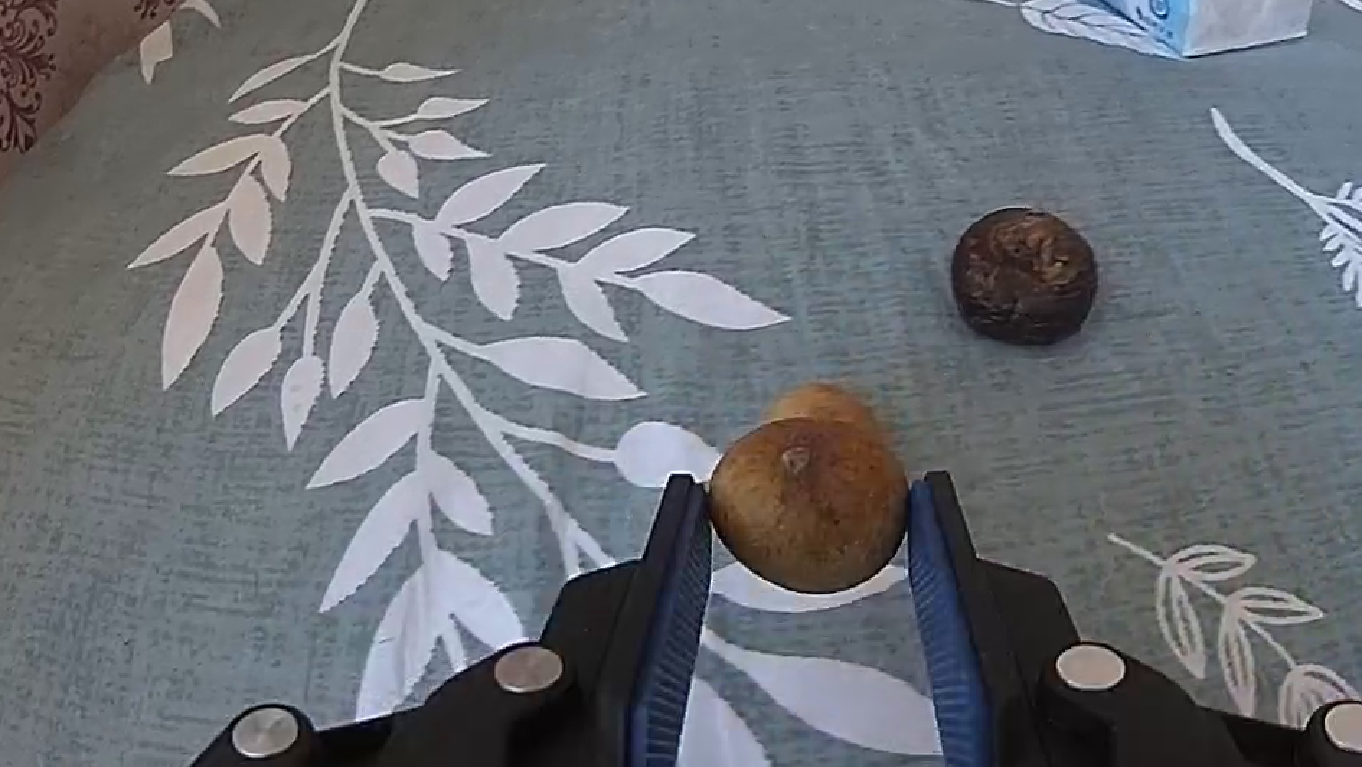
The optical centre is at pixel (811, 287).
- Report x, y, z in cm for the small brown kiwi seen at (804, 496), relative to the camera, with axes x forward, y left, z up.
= (11.5, 0.0, -2.9)
